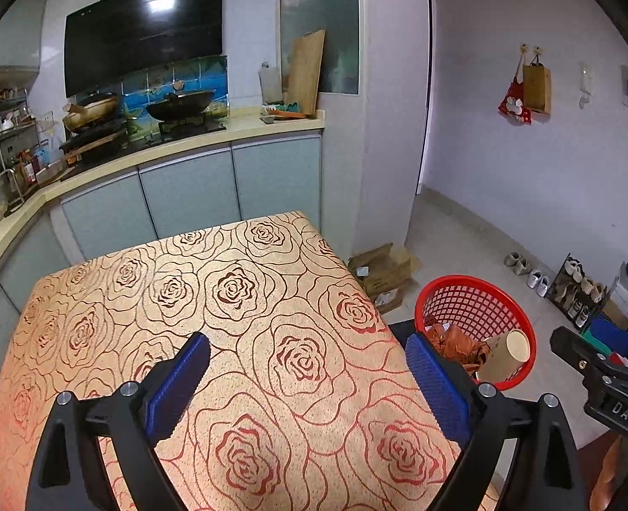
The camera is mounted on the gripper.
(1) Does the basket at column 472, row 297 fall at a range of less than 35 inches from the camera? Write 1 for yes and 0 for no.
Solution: 1
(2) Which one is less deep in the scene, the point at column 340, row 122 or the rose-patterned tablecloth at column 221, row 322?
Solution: rose-patterned tablecloth at column 221, row 322
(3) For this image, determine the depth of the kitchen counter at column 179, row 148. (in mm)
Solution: 788
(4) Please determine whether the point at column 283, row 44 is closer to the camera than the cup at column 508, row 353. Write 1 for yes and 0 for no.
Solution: 0
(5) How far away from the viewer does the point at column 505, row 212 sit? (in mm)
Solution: 1581
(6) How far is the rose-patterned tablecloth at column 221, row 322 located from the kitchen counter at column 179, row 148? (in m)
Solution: 0.766
